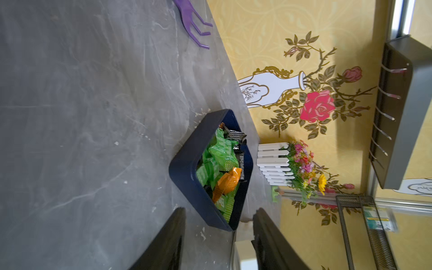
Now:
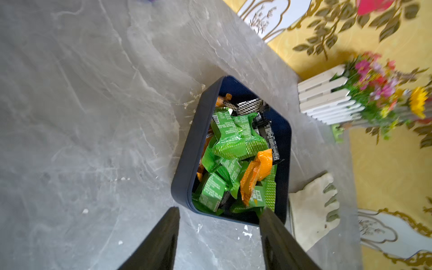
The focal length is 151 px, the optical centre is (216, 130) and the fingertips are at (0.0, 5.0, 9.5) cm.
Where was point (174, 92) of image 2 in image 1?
[193, 102]
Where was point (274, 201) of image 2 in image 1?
[230, 215]
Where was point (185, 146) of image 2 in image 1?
[189, 140]
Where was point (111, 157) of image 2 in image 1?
[146, 118]
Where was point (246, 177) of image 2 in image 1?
[221, 180]
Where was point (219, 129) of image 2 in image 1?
[216, 139]
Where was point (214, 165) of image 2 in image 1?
[206, 160]
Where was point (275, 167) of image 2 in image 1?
[237, 187]
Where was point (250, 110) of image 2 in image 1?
[236, 137]
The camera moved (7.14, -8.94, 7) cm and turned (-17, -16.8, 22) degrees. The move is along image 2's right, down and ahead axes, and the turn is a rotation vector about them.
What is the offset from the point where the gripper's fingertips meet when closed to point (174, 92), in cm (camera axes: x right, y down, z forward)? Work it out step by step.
Match in image 1: (193, 102)
Lens distortion: small
With the camera's turn undone = (193, 102) rotated by (17, 16.8, -22) degrees = (218, 56)
Parallax in x = 218 − 174 = 44 px
Pixels from centre = 218 − 216 = 2 px
Depth = (focal length × move right − pixels from centre × move ahead) / parallax = (151 × 7.14 − 2 × 7) / 44 = (1078.14 − 14) / 44 = 1064.14 / 44 = 24.2 cm
Right of the camera ≈ -6.9 cm
Down from the camera ≈ -5.8 cm
From the fingertips = (right, down, depth) − fingertips = (-6.9, -5.8, 24.2) − (0.0, 5.0, 9.5) = (-6.9, -10.8, 14.7) cm
Would closing now pinch that exact spot? no
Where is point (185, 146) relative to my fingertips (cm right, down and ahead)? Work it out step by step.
Match in image 1: (189, 140)
Lens distortion: small
With the camera's turn undone = (189, 140) rotated by (17, 16.8, -22) degrees = (230, 96)
Parallax in y = 96 − 146 = -50 px
Pixels from centre = 96 − 130 = -34 px
Depth = (focal length × move down − pixels from centre × move ahead) / parallax = (151 × (-8.94) − (-34) × 7) / (-50) = (-1349.94 − (-238)) / (-50) = -1111.94 / (-50) = 22.2 cm
Right of the camera ≈ -4.6 cm
Down from the camera ≈ 2.2 cm
From the fingertips = (right, down, depth) − fingertips = (-4.6, 2.2, 22.2) − (0.0, 5.0, 9.5) = (-4.6, -2.8, 12.7) cm
Would closing now pinch that exact spot? no
